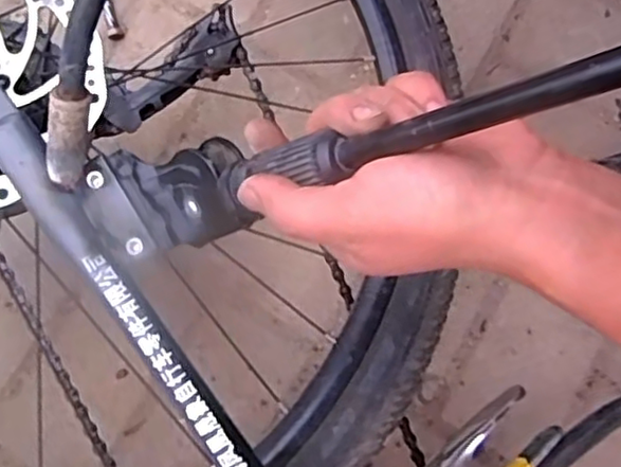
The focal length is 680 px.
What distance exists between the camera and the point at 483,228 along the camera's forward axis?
24.6 cm

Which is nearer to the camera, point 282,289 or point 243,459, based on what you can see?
point 243,459

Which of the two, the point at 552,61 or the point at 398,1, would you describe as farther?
the point at 552,61

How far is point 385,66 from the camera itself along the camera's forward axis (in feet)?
1.567

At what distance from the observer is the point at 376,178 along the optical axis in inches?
9.99

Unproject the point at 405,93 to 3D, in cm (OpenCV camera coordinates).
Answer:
(3.9, -5.8, 27.7)

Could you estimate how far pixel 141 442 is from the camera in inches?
22.18

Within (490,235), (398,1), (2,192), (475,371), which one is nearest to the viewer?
(490,235)

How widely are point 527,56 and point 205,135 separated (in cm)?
28.9

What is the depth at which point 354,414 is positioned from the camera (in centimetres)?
41.7

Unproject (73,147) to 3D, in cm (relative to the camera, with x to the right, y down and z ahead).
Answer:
(-11.5, -4.3, 33.0)

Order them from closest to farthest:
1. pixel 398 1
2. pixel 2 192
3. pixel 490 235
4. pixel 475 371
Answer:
pixel 490 235
pixel 2 192
pixel 398 1
pixel 475 371

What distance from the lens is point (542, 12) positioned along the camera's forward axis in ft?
1.925

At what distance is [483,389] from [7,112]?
40.4 centimetres

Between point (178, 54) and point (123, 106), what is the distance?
5.5 centimetres

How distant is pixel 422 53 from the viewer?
47.4cm

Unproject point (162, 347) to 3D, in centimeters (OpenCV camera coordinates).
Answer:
(-7.5, 5.7, 35.6)

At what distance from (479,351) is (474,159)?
0.337 meters

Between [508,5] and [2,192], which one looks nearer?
[2,192]

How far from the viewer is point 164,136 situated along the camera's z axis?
1.912ft

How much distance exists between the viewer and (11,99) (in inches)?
14.11

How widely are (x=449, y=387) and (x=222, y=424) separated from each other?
25.2cm

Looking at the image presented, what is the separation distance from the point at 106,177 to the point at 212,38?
0.179 m
